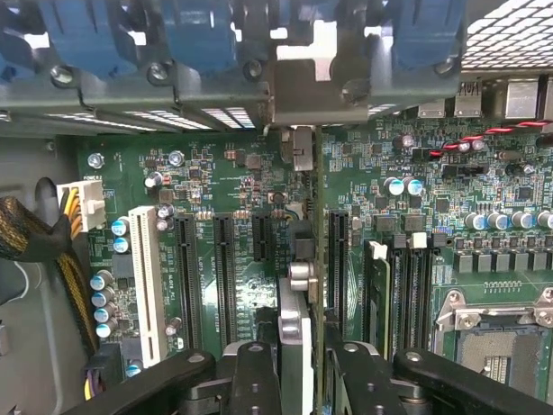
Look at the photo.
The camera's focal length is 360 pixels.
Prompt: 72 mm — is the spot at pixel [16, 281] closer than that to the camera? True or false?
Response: false

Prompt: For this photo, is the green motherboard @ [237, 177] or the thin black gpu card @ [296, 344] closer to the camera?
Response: the thin black gpu card

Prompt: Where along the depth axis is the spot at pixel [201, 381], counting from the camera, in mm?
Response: 94 mm

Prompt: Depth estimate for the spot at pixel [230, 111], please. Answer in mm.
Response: 101 mm

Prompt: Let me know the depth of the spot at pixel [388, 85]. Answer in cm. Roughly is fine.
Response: 8 cm

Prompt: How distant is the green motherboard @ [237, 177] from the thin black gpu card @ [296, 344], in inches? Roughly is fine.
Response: 4 in

